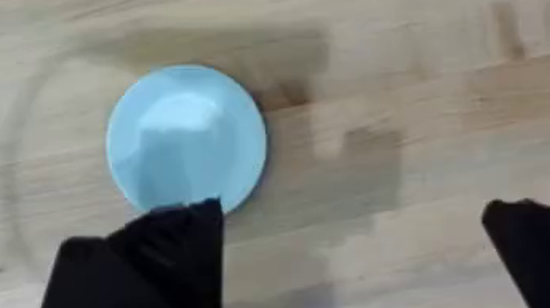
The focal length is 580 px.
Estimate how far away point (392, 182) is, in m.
0.439
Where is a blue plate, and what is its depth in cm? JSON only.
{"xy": [186, 128], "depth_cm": 42.3}
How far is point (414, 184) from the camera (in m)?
0.440
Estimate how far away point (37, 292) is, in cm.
43.5
